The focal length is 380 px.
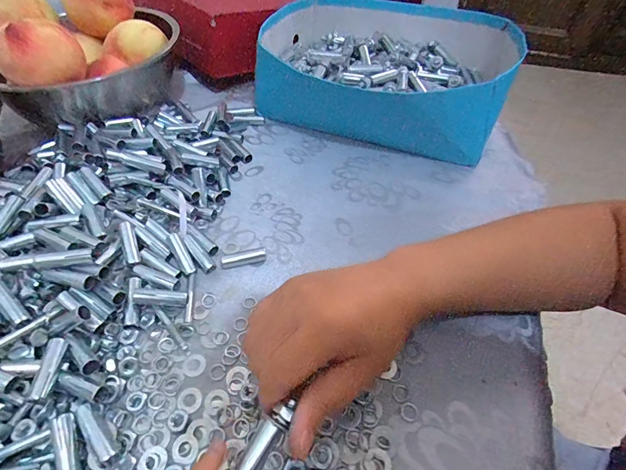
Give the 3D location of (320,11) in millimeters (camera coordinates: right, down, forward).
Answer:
(11, -324, 529)

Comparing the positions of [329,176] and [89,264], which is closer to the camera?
[89,264]

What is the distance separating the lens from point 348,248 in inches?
13.50

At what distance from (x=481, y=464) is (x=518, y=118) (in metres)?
0.350

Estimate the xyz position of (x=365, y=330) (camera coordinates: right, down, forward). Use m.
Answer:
(0.028, 0.051, 0.208)

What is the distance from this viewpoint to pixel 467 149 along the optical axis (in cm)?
42.0

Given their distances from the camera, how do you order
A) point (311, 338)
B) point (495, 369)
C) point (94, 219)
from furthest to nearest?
1. point (94, 219)
2. point (495, 369)
3. point (311, 338)

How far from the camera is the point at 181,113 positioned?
1.562ft

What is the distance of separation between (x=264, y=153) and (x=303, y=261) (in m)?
0.165

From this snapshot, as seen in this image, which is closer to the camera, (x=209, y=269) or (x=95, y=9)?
(x=209, y=269)

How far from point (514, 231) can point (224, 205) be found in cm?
25.8

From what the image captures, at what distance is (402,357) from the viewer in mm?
278

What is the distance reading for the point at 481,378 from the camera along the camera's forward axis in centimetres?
27.2

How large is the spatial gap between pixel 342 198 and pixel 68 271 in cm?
25.1

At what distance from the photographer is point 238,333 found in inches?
11.38

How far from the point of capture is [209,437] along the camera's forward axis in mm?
243

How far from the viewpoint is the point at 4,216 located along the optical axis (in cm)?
29.7

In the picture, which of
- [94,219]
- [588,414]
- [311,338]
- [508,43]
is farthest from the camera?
[588,414]

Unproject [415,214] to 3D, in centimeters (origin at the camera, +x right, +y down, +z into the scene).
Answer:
(10.1, -2.1, 37.5)

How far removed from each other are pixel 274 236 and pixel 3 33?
31.8cm

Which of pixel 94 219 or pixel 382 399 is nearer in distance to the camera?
pixel 382 399

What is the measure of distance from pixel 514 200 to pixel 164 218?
35.1 cm

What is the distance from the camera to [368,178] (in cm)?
41.0
